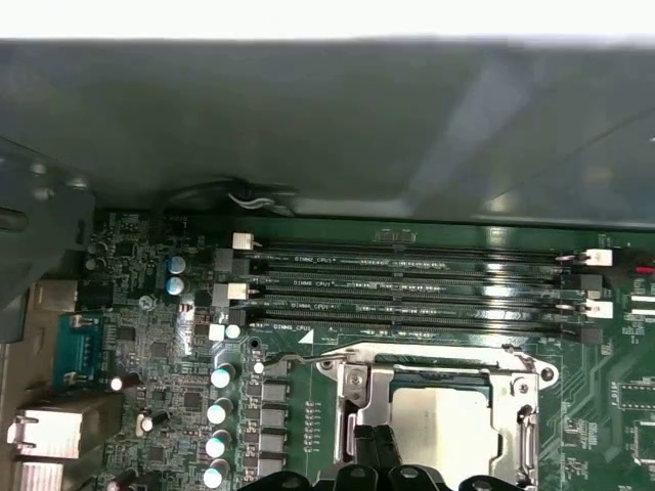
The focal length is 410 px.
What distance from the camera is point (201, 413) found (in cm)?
17.6

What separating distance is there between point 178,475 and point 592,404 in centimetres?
18.0

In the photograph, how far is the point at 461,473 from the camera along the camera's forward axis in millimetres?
162

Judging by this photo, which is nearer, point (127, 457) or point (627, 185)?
point (627, 185)

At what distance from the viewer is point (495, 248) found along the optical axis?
0.574 ft

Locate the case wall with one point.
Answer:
(308, 123)

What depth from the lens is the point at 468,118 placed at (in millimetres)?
78

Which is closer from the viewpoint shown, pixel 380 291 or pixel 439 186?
pixel 439 186

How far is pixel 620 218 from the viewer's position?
15.9 cm

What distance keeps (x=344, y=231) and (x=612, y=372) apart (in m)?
0.130

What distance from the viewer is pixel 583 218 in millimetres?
163

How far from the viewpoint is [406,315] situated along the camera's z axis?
0.174 metres

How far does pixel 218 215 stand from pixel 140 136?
0.085 m

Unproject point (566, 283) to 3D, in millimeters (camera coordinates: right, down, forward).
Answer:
(99, 14, 166)

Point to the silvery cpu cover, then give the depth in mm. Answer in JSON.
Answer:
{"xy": [359, 391], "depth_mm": 169}

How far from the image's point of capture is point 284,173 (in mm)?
127

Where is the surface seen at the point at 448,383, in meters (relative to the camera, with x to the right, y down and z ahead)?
(0.050, 0.055, 0.167)

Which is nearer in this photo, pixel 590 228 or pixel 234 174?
pixel 234 174

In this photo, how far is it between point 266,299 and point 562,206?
0.121 metres

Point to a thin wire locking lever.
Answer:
(310, 359)
